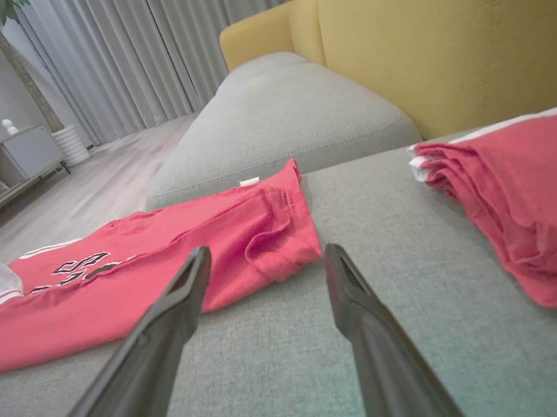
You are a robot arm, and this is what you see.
(1) Estimate how far point (x=106, y=312) lies from the garment @ (x=170, y=260) in the physical scene. Use cm. No need to be exact.
Solution: 6
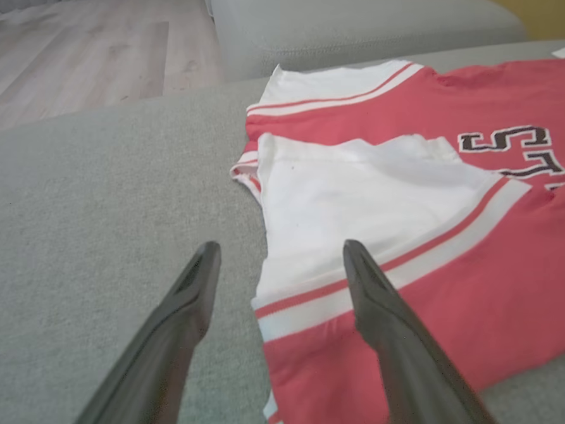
(2) Estimate how far the garment @ (x=444, y=192) lies from point (x=149, y=353) in the physical scene. Use cm. No need to be exact.
Solution: 16
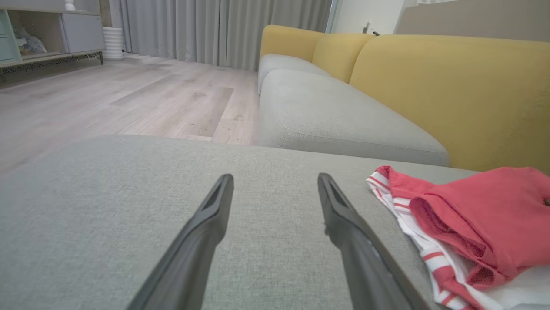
(3) Estimate how far the sofa seat @ (x=335, y=115) lies from the garment @ (x=474, y=207) in the physical scene. Use cm. No need to be exact.
Solution: 48
